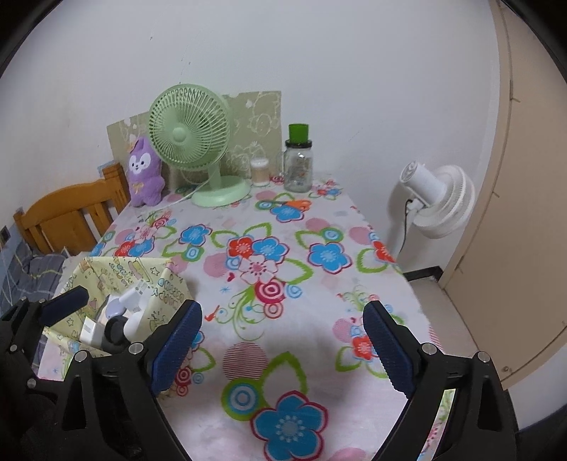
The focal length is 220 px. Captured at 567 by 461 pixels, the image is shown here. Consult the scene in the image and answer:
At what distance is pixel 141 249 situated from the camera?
1.390ft

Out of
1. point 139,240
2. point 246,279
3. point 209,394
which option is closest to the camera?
point 209,394

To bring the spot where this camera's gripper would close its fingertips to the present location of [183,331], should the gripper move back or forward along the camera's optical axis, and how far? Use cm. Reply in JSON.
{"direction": "back", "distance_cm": 4.2}

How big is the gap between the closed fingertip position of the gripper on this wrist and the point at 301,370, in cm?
16.2

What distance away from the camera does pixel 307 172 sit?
56.5 centimetres

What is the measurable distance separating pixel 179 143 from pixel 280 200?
0.29 meters

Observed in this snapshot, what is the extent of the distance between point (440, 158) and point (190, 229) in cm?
96.8

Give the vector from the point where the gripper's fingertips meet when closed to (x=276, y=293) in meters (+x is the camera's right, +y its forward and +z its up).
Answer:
(-0.009, 0.202, -0.042)

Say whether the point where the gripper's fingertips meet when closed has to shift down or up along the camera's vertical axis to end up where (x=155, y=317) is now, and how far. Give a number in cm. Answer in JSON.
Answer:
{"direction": "down", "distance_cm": 4.5}

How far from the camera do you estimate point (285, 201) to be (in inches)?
21.86

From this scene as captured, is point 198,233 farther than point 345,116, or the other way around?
point 345,116

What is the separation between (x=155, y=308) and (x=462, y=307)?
150.1 cm

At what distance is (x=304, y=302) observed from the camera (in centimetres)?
31.7

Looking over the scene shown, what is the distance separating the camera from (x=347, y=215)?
501mm

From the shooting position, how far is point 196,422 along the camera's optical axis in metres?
0.18

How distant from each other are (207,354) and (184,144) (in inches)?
16.08

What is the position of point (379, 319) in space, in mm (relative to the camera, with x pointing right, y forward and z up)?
(46, 92, -36)

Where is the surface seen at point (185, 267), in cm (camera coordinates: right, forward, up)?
(-17.9, 37.8, -4.6)

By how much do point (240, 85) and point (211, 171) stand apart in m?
0.28

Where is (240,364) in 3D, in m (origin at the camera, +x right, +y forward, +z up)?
(-0.052, 0.243, -0.153)

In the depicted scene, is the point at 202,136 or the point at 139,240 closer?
the point at 202,136

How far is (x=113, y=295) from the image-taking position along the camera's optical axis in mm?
301

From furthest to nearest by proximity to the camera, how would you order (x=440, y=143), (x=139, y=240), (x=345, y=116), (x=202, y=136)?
(x=440, y=143) > (x=345, y=116) > (x=139, y=240) > (x=202, y=136)

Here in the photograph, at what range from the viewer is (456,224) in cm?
52.4

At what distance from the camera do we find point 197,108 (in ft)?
1.19

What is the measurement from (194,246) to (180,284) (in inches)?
6.63

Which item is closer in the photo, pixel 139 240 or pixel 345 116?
pixel 139 240
